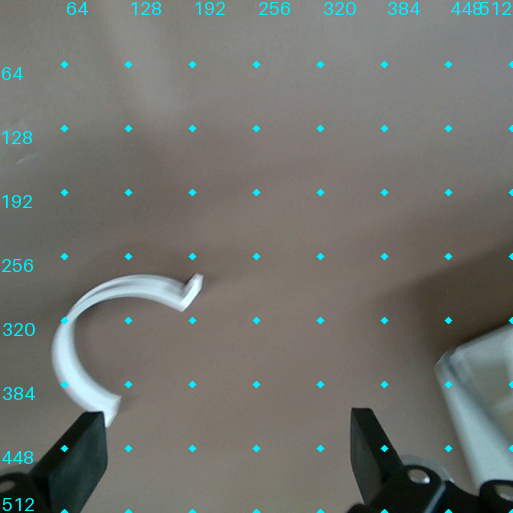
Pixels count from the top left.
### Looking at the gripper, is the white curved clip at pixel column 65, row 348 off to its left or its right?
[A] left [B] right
[A]

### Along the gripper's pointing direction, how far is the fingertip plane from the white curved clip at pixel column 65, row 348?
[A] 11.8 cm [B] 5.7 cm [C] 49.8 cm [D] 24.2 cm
[D]

